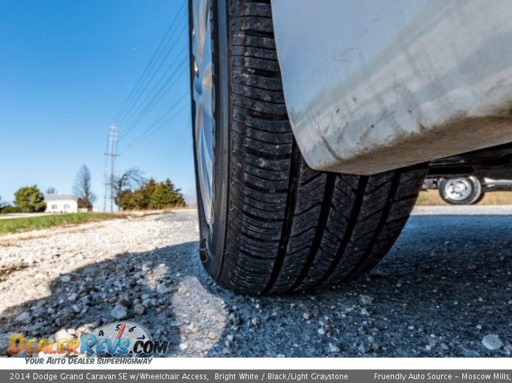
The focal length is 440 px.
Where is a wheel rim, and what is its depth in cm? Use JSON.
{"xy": [205, 113], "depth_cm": 81.5}
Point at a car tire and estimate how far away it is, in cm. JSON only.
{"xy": [269, 165], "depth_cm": 62.1}
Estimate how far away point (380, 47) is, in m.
0.377
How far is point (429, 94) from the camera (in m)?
0.355
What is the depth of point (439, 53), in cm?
33.6
